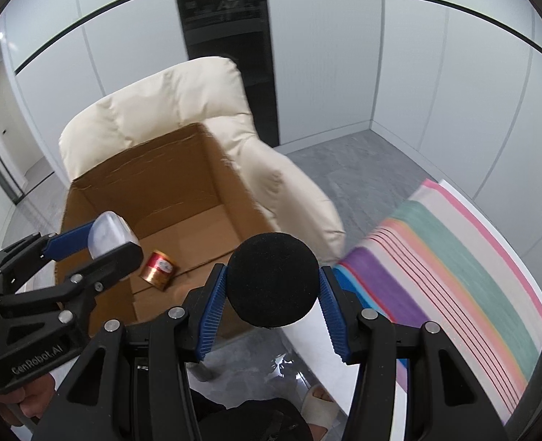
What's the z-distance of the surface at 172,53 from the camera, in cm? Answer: ~61.8 cm
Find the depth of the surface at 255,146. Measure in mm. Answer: ~468 mm
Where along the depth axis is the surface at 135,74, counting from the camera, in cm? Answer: ~60.5 cm
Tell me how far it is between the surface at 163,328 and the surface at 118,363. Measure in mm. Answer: ~23 mm
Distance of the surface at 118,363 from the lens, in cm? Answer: ~4.7 cm
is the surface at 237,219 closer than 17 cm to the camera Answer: no
